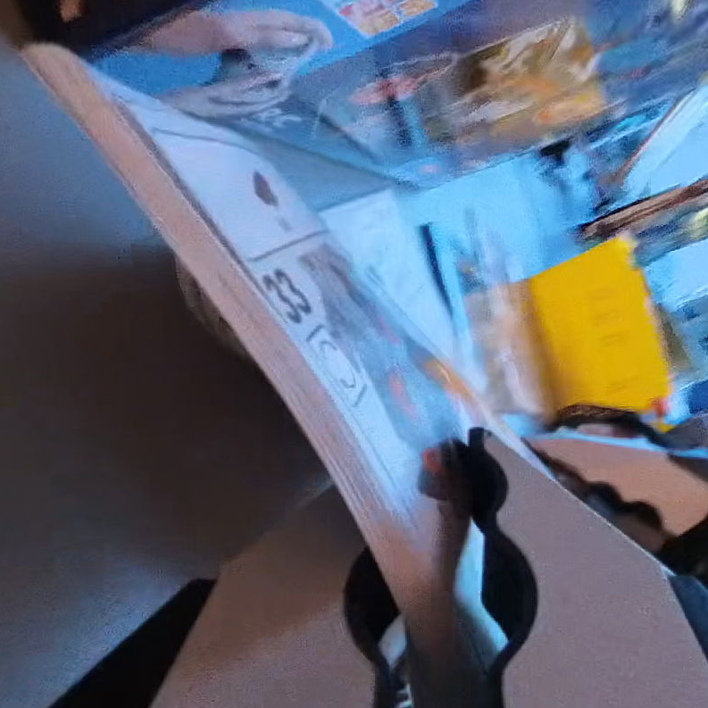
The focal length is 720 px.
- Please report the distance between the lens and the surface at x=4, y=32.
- It's roughly 20.7 centimetres from the lens.
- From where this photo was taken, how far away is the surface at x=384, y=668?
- 7.9 centimetres.
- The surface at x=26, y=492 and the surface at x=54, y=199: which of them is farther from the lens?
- My answer is the surface at x=54, y=199.
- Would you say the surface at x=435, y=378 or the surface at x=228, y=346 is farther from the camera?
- The surface at x=228, y=346 is deeper.
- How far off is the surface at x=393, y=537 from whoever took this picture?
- Looks like 9.5 centimetres.
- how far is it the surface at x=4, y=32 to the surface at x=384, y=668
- 18.8 centimetres or so.
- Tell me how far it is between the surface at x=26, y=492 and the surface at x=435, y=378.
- ~8.9 centimetres
